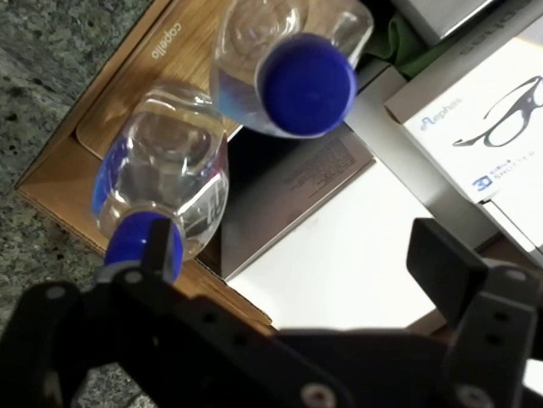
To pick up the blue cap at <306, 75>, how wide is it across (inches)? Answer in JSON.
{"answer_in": 1.2}
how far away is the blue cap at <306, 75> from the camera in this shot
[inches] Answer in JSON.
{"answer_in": 5.0}
